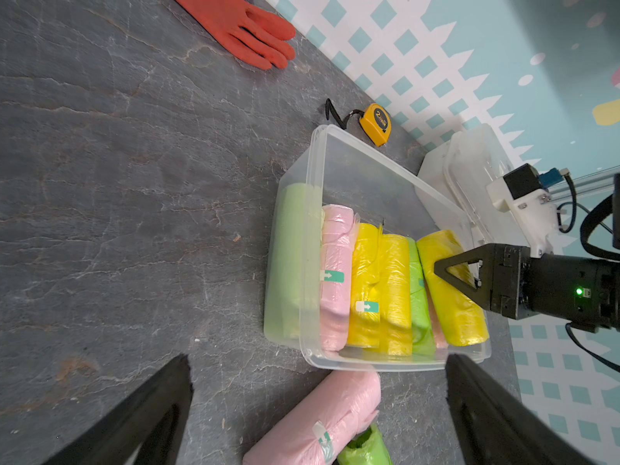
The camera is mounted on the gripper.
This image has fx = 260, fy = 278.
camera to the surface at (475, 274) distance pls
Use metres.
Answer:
0.323 m.
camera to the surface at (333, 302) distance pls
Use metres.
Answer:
0.255 m.
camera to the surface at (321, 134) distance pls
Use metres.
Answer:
0.231 m.
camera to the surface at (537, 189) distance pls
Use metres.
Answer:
0.250 m.
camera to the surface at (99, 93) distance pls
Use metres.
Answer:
0.214 m.
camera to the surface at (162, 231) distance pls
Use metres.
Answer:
0.220 m.
